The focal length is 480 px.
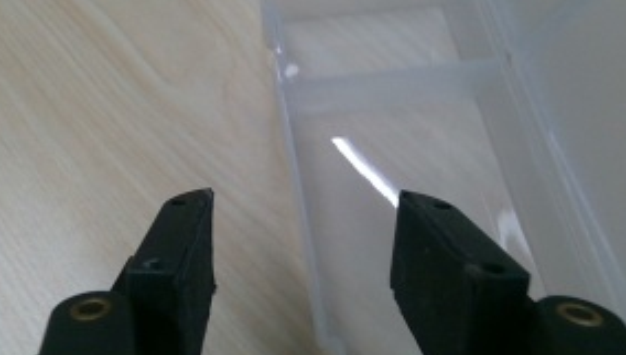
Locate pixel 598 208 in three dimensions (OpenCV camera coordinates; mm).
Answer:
(89, 10, 161)

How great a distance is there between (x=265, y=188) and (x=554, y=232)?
0.295 ft

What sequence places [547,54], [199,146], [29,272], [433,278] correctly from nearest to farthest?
1. [433,278]
2. [29,272]
3. [199,146]
4. [547,54]

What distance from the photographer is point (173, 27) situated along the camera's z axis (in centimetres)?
17.4

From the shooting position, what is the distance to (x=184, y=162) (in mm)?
153

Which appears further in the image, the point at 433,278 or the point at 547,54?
the point at 547,54

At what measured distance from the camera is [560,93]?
7.00 inches

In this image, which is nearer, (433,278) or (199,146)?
(433,278)

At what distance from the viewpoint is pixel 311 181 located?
15.5cm

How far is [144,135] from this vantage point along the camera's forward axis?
0.15 m

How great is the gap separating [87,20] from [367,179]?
119 mm

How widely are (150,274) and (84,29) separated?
138mm

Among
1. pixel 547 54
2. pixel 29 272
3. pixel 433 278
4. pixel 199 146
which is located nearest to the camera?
pixel 433 278

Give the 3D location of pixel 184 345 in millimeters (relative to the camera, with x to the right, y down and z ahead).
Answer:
(-20, 26, 71)

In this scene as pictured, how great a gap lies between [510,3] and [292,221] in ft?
0.40

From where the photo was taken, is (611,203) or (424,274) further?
(611,203)

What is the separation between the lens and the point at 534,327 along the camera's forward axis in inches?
2.72

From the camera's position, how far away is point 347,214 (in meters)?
0.15

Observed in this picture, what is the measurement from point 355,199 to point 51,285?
0.314 feet

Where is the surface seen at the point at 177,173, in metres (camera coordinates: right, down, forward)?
(-0.044, -0.001, 0.151)

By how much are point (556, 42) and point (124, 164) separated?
16.0cm

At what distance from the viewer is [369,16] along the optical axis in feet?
0.60

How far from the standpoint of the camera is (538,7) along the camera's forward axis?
193 millimetres
